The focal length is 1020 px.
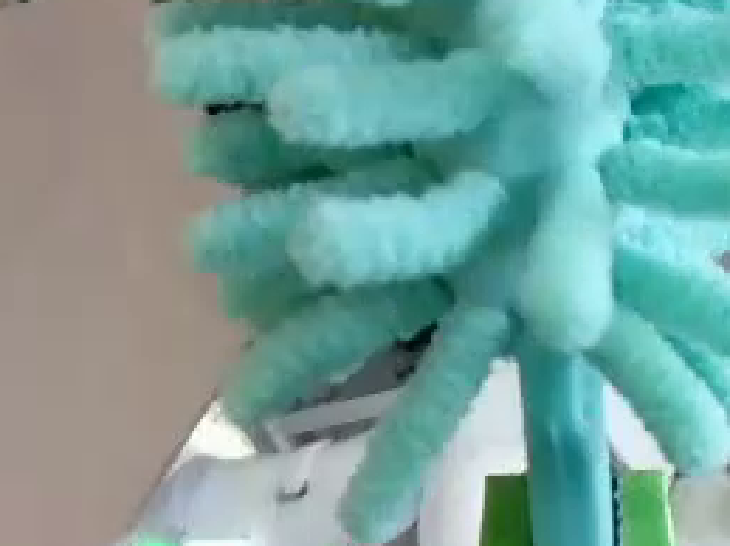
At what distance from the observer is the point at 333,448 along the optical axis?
3.358 feet

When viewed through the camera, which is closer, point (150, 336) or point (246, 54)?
point (246, 54)

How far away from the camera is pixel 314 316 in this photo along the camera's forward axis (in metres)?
0.11

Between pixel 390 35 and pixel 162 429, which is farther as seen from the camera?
pixel 162 429

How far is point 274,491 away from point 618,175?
950mm

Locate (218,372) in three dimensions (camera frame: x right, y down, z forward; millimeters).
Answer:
(-144, 95, 984)

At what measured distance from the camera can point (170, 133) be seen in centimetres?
100.3

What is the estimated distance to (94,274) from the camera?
0.86 metres

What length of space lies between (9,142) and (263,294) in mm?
750

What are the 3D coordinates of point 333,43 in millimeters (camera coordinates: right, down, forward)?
(-4, -23, 102)

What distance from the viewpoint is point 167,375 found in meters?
0.92

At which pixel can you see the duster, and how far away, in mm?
[491,21], 94 mm

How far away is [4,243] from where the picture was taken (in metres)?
0.78

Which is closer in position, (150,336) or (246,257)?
(246,257)

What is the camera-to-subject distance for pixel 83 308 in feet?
2.76

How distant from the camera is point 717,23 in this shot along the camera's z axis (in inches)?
4.05

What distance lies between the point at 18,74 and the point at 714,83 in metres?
0.81
